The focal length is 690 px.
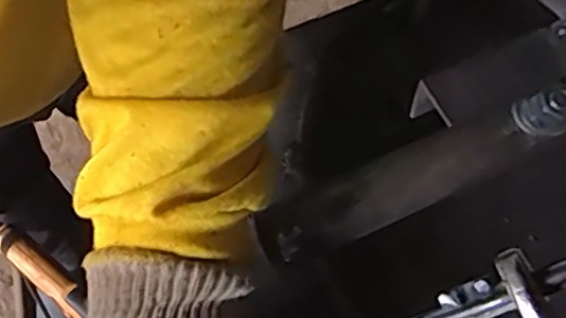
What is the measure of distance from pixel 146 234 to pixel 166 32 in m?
0.075

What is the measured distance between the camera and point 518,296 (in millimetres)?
262

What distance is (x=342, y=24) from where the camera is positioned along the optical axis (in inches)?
16.25

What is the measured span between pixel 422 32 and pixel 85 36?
206 mm

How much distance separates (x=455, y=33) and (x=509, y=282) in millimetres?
181

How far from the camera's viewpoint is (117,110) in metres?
0.253

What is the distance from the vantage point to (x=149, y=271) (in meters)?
0.251

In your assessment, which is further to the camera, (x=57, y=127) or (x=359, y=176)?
(x=57, y=127)

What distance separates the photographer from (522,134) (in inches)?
13.99

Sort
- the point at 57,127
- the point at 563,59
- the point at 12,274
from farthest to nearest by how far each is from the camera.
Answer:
the point at 57,127
the point at 12,274
the point at 563,59

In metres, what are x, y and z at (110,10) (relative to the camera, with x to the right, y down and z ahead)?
(-0.065, -0.056, 0.259)

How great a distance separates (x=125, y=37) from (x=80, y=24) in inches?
1.10

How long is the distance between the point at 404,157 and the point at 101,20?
154 millimetres

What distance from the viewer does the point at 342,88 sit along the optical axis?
423 mm

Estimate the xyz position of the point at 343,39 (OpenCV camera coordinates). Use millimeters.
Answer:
(34, -68, 413)

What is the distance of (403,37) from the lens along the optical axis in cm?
40.3

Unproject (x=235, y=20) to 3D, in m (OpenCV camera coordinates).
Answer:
(-0.018, -0.050, 0.256)

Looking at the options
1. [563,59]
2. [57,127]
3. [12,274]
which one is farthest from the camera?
[57,127]

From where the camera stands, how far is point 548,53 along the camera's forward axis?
0.311 m

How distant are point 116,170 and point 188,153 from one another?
1.19 inches

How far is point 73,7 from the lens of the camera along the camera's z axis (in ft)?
0.911

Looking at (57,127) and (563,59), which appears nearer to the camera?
(563,59)
